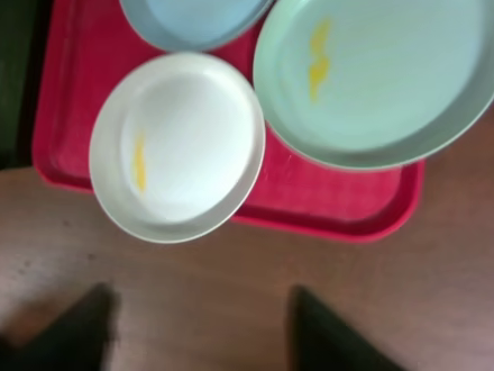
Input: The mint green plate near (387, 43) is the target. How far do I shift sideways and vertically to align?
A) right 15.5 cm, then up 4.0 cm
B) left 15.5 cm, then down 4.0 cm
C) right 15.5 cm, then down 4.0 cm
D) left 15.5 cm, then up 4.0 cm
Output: A)
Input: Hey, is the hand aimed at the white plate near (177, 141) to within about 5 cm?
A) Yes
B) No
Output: B)
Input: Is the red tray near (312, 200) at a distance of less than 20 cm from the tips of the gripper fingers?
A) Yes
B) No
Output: B)
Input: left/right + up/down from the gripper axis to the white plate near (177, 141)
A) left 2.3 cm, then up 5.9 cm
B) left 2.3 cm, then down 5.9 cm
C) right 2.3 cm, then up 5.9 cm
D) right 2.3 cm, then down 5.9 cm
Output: B)
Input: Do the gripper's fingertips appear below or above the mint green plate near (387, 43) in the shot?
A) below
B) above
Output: A)
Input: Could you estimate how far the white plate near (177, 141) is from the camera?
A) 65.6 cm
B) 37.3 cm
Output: B)
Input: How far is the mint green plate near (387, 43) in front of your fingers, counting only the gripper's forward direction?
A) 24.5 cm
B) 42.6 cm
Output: A)
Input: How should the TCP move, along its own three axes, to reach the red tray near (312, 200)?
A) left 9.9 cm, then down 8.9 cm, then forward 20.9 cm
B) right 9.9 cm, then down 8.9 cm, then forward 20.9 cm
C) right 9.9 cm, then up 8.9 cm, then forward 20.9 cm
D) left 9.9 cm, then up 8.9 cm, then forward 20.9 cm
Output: B)
